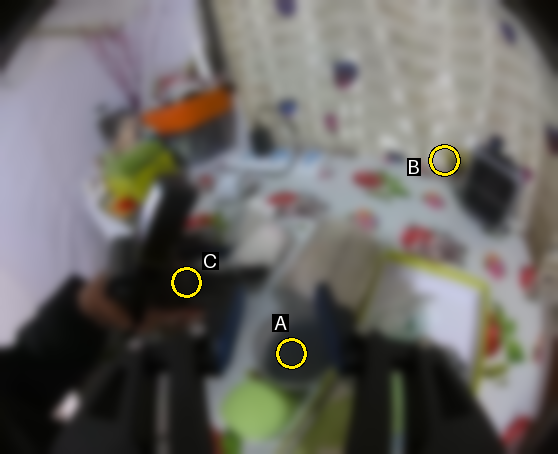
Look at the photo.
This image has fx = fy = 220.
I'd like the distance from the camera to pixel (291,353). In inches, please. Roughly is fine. About 6 inches.
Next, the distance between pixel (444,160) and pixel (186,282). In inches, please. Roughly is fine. That's roughly 21 inches.
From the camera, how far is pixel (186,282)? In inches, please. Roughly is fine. It's about 7 inches away.
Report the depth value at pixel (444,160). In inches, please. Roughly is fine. That's 14 inches.
